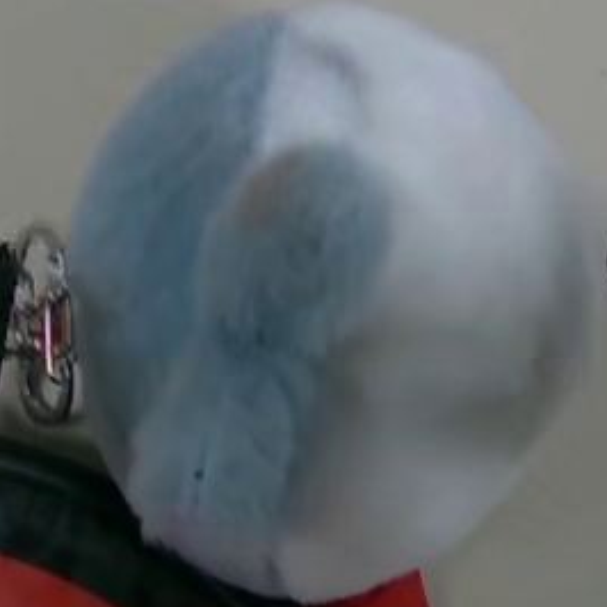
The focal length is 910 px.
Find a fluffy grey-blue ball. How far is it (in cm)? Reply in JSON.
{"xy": [332, 288], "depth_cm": 7.9}
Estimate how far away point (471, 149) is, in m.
0.095
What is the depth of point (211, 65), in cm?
10.2
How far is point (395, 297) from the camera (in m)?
0.082
